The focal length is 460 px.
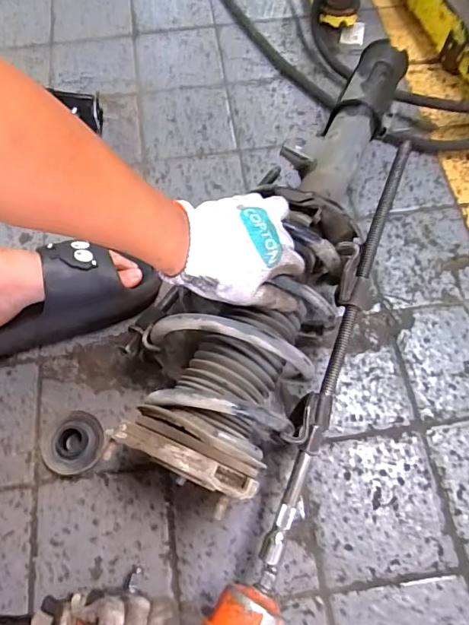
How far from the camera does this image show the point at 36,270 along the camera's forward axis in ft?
1.773

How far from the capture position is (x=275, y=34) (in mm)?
854

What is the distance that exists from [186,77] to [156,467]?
2.168ft

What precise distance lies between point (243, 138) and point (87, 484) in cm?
56.1

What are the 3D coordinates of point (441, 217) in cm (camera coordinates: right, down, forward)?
(30.8, -14.2, 68.8)

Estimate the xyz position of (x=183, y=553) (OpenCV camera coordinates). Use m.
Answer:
(-0.056, 0.265, 0.506)

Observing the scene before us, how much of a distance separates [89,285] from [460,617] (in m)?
0.552

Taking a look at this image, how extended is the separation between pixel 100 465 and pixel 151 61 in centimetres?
70.5

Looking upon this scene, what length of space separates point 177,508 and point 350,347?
0.955 feet

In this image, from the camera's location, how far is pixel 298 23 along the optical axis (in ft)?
2.824

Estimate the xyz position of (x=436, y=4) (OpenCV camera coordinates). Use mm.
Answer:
(348, -531, 796)

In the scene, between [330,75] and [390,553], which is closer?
[390,553]

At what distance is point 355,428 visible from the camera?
0.562m

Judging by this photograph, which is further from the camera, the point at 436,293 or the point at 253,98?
the point at 253,98

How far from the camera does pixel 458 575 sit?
0.499m

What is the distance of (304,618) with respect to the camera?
484 millimetres

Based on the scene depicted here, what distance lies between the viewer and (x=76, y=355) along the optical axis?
60.8cm

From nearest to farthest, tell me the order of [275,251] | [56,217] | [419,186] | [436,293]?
[56,217]
[275,251]
[436,293]
[419,186]

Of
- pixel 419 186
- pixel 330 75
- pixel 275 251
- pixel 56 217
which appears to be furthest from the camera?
pixel 330 75

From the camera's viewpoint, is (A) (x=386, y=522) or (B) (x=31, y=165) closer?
(B) (x=31, y=165)

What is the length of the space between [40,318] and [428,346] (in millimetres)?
500

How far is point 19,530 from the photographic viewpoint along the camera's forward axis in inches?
20.40

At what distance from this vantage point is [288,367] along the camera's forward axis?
532 millimetres
